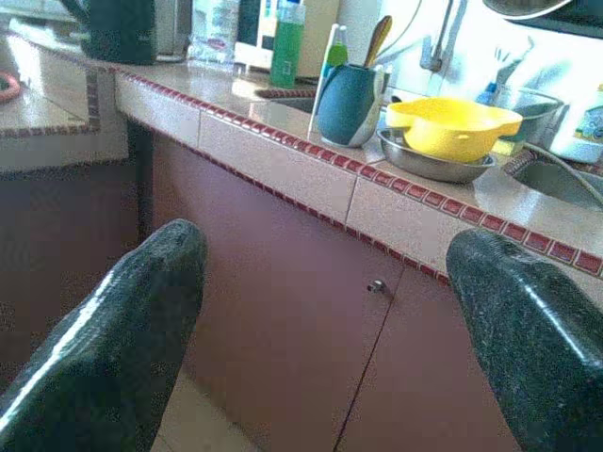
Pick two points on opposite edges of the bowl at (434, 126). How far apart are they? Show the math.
Physical span ≈ 12.0 cm
Edge pixels: (386, 120), (499, 136)
Span in pixels = √((499 − 386)² + (136 − 120)²) = 114 px
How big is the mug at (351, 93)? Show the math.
Physical span ≈ 9.5 cm
Edge pixels: (341, 145), (357, 65)
Span in pixels = √((357 − 341)² + (145 − 65)²) = 82 px
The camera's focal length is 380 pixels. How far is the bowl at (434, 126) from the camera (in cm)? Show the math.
Distance from the camera = focal length × physical span ÷ span in pixels = 380 × 12.0 ÷ 114 = 40.0 cm
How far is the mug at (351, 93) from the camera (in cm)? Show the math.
Distance from the camera = focal length × physical span ÷ span in pixels = 380 × 9.5 ÷ 82 = 44.0 cm
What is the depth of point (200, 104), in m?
0.580
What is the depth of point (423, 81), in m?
0.914
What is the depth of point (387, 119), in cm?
43.8
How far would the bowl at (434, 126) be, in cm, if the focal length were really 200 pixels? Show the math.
Distance from the camera = focal length × physical span ÷ span in pixels = 200 × 12.0 ÷ 114 = 21.1 cm
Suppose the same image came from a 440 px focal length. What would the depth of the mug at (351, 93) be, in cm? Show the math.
Distance from the camera = focal length × physical span ÷ span in pixels = 440 × 9.5 ÷ 82 = 51.0 cm
